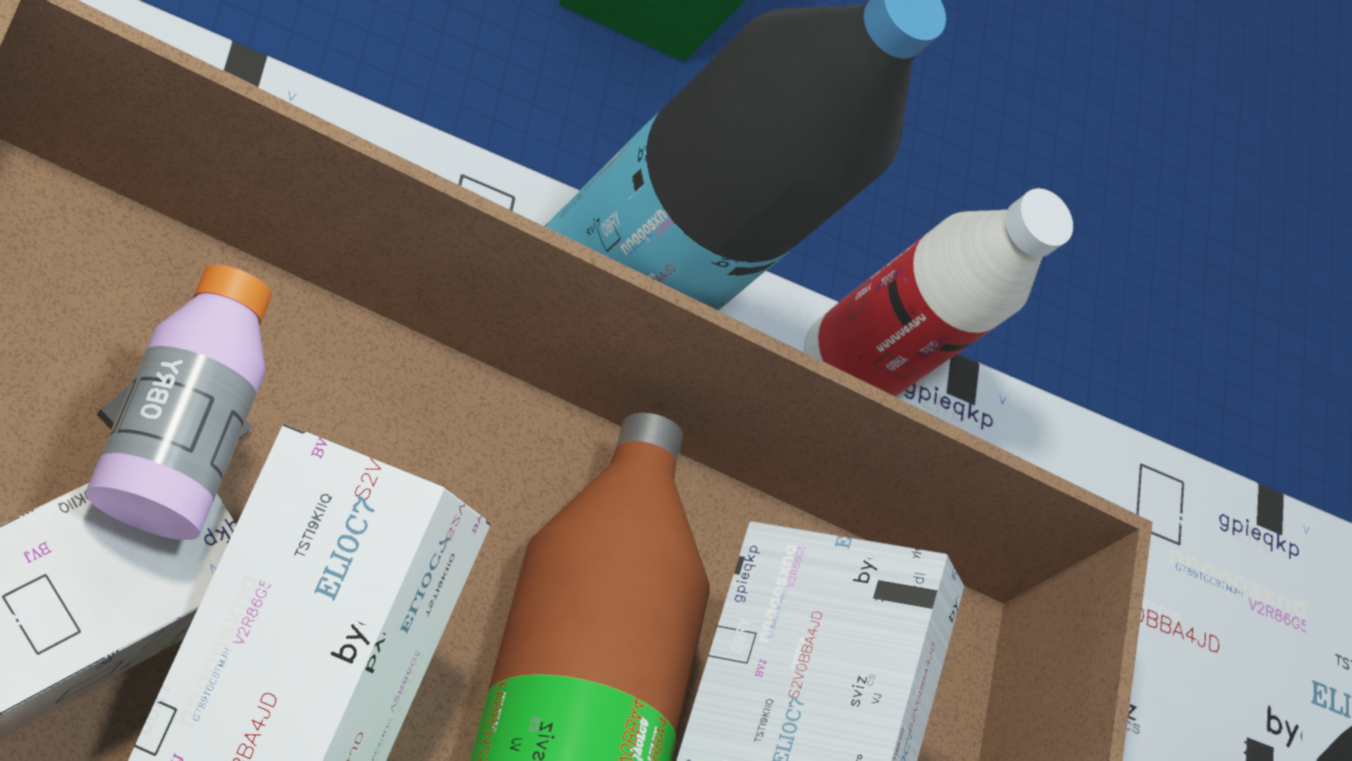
**Question:** In the actual world, the surface at (x=1007, y=251) is how far from the bottle seen at (x=185, y=408)?
**Answer:** 422mm

**Question:** How far does the bottle seen at (x=185, y=408) lie from the point of view of this shot?
**Answer:** 1048mm

**Question:** Is the surface at (x=1214, y=319) farther from the camera than the surface at (x=1007, y=251)? True or false?
**Answer:** true

**Question:** Estimate how far the surface at (x=443, y=195) lies from the surface at (x=887, y=150) in the physical scene.
**Answer:** 199mm

**Question:** Compute the norm of the vector from the surface at (x=80, y=725) to the surface at (x=1214, y=319).
**Answer:** 1967mm

**Question:** How far is the surface at (x=443, y=195) from me, looking through this camera?
**Answer:** 1167mm

**Question:** Which sits closer to the camera, the surface at (x=80, y=725) or the surface at (x=1003, y=206), in this frame?
**Answer:** the surface at (x=80, y=725)

